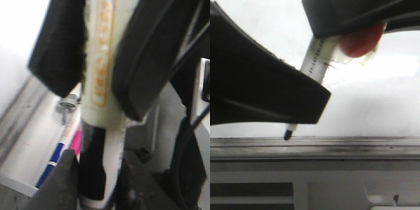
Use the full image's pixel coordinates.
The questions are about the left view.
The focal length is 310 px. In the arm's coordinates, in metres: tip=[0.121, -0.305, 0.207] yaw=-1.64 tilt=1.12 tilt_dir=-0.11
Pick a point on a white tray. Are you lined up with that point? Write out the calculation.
White tray: at (23, 174)
Where the gripper would land, going straight down: (98, 173)
Gap right in the image ≈ -0.060 m
Gap up in the image ≈ 0.127 m
Image right, in the arm's axes = (cos(yaw), sin(yaw)) = (cos(-1.64), sin(-1.64)) = (-0.069, -0.998)
Image up, in the arm's axes = (-sin(yaw), cos(yaw)) = (0.998, -0.069)
Move = gap right × image right + gap up × image up = -0.060 × (-0.069, -0.998) + 0.127 × (0.998, -0.069) = (0.131, 0.051) m
Goal = tip + move = (0.121, -0.305) + (0.131, 0.051) = (0.252, -0.254) m
Distance to move = √(0.131² + 0.051²) = 0.141 m
Lined up (within 0.02 m)? 0.141 ≥ 0.02, so no
